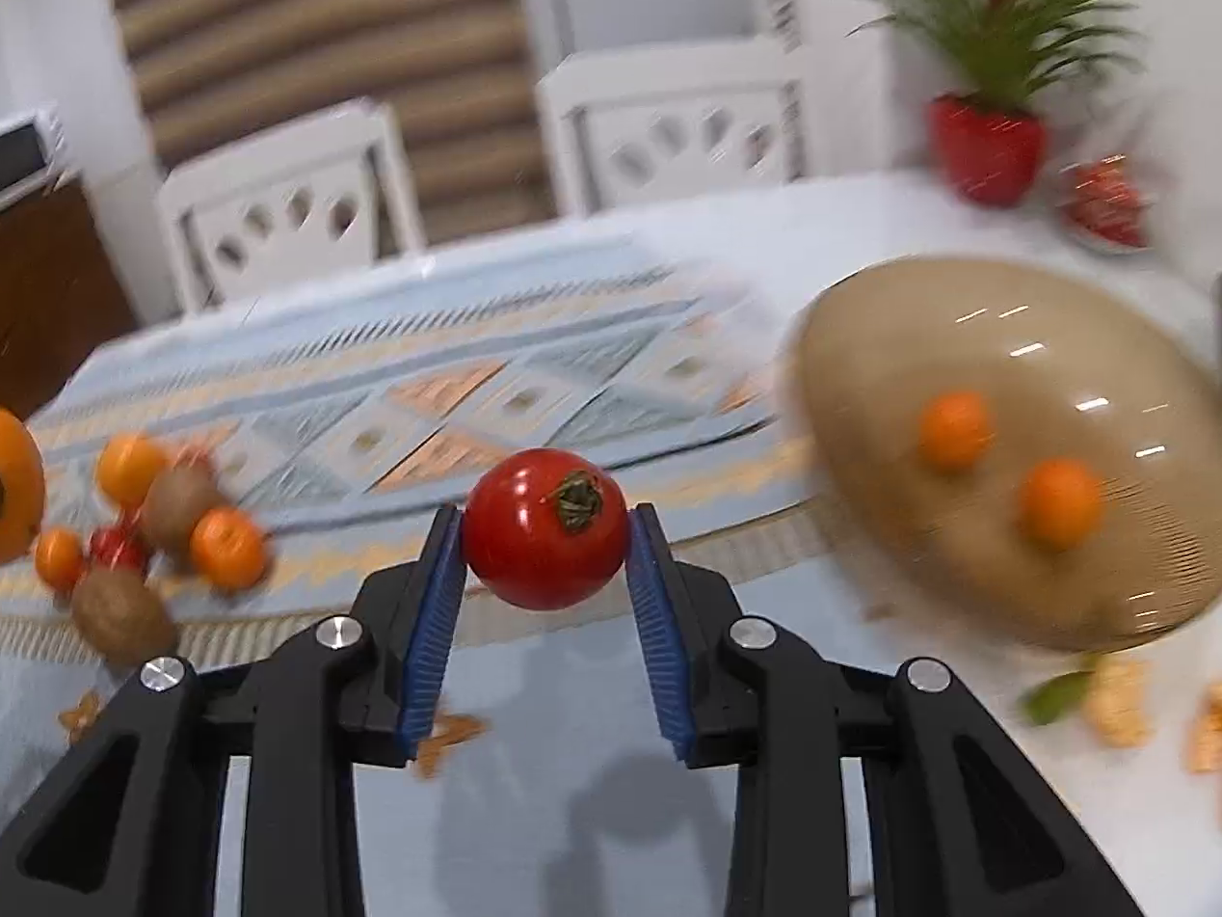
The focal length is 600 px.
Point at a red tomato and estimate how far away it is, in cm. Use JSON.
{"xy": [546, 527], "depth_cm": 10.7}
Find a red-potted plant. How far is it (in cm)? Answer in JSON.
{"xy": [988, 56], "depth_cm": 42.5}
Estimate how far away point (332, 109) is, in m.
1.636
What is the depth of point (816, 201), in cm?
58.5
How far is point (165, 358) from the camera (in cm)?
54.9
